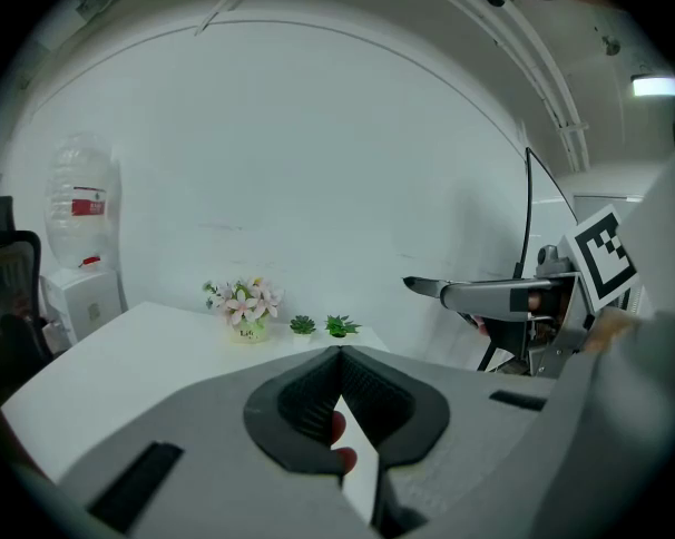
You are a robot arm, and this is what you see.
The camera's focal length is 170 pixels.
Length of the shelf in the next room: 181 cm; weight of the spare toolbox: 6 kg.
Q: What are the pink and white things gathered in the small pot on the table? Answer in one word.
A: Flowers
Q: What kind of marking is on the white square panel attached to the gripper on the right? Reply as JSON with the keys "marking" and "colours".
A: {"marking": "square fiducial tag", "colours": ["black", "white"]}
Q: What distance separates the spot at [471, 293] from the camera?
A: ~12.5 cm.
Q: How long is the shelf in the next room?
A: The shelf in the next room is 181 cm long.
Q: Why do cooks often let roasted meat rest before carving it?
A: Resting lets the meat hold on to more of its juices when it is cut.
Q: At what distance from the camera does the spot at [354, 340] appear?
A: ~55.9 cm.
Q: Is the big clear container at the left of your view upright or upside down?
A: Upside down
